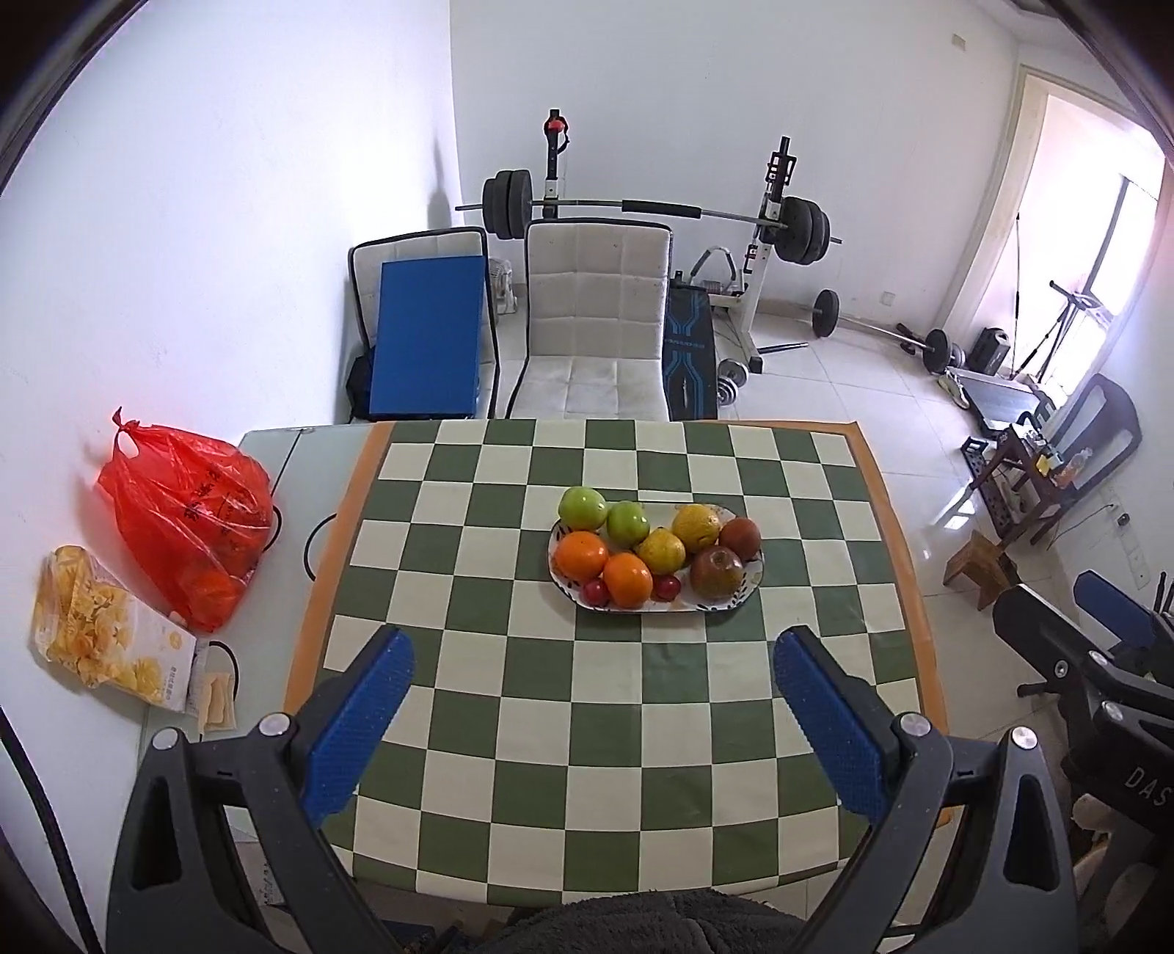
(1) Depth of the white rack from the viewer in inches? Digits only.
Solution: 72.6
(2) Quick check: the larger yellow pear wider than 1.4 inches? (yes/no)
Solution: Yes
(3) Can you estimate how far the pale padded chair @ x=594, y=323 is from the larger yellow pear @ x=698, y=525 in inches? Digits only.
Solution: 34.0
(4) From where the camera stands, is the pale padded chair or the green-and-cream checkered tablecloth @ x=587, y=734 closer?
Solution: green-and-cream checkered tablecloth
